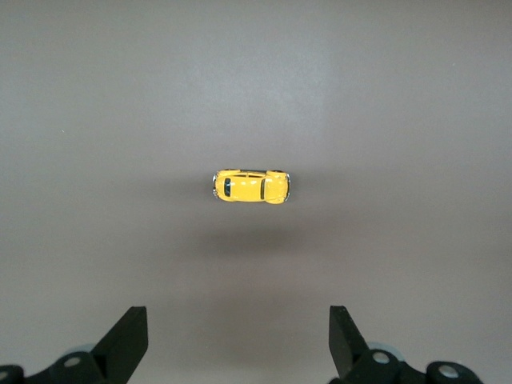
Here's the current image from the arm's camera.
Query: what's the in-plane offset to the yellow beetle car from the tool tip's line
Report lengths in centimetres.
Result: left by 2.4 cm; up by 5.4 cm
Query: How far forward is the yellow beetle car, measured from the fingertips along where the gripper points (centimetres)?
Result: 27.6 cm
